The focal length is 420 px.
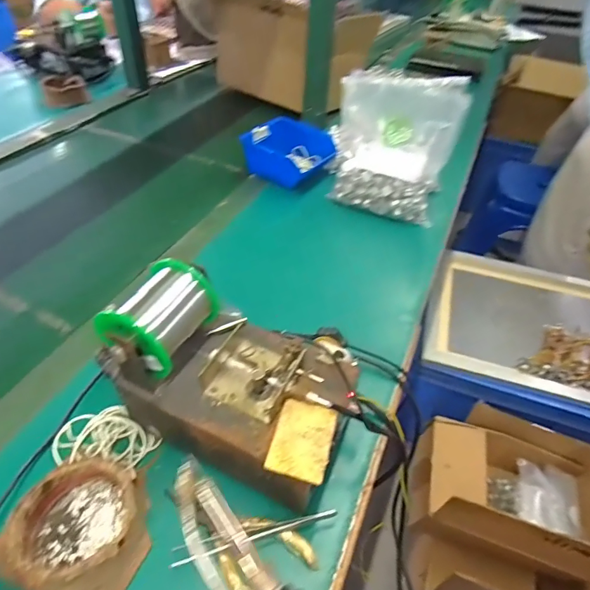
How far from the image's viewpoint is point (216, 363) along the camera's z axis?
0.345 metres

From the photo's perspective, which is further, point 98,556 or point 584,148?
point 584,148

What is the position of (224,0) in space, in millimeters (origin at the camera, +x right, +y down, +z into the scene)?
(-146, -615, 878)

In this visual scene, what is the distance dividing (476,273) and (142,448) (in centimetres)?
103.7

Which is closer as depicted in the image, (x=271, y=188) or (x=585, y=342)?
(x=271, y=188)

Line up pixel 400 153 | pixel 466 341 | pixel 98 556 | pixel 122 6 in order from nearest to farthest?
pixel 98 556 < pixel 400 153 < pixel 122 6 < pixel 466 341

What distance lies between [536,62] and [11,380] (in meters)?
2.078

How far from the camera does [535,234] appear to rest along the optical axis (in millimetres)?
1250

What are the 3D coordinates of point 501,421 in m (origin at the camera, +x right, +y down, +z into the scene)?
(0.419, 0.257, 0.853)

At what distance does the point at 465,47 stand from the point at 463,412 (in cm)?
121.4

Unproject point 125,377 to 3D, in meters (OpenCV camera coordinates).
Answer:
(-0.139, 0.067, 0.344)

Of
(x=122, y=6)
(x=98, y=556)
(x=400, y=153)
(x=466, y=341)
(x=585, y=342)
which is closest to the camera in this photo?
(x=98, y=556)

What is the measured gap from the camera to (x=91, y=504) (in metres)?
0.338

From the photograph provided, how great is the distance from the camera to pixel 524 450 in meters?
0.846

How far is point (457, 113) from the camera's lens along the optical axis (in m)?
0.581

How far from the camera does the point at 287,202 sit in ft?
2.244

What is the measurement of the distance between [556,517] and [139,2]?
1.825 m

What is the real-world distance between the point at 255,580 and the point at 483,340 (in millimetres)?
1138

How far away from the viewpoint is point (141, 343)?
317mm

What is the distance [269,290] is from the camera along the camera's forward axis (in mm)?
682

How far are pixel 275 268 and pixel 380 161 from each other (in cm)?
23.6

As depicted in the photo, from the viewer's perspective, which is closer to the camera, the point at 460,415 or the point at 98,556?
the point at 98,556

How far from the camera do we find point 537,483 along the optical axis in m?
0.825
